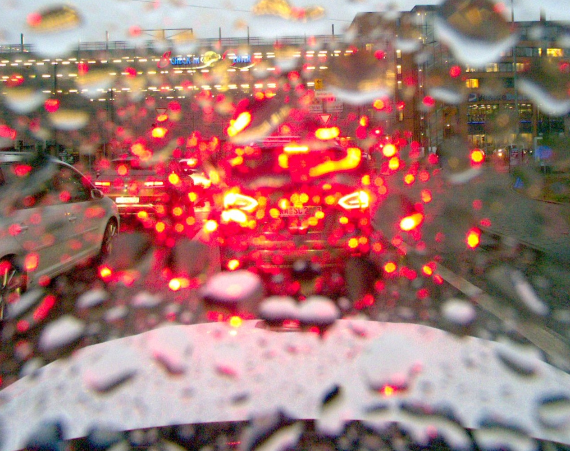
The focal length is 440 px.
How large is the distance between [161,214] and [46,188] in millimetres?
5164

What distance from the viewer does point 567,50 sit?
14588mm

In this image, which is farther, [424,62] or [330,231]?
[424,62]

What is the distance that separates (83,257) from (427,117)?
4291cm

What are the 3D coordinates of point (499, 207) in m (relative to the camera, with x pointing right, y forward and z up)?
(5.11, 10.51, 0.45)

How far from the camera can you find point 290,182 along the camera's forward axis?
4808 millimetres

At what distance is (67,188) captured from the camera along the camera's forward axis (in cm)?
523

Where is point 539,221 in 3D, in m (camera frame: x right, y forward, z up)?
(4.92, 8.57, 0.11)

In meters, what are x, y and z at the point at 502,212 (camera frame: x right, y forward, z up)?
(4.82, 9.80, 0.32)

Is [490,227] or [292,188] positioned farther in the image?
[490,227]

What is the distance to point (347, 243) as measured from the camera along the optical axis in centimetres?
498

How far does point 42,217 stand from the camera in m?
4.71

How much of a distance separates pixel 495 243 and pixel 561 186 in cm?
855

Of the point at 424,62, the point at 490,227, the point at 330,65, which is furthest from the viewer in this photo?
the point at 424,62

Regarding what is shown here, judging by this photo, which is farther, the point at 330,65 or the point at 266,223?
the point at 330,65

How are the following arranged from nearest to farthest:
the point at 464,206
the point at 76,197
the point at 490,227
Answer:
1. the point at 76,197
2. the point at 490,227
3. the point at 464,206

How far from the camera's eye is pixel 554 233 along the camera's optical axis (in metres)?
7.53

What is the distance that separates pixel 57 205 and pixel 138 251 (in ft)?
16.6

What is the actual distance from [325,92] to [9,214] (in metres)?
24.0

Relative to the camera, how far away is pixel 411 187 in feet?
53.8

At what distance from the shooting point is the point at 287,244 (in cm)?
486

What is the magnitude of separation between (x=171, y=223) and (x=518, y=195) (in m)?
9.54

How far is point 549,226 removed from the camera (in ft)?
26.8
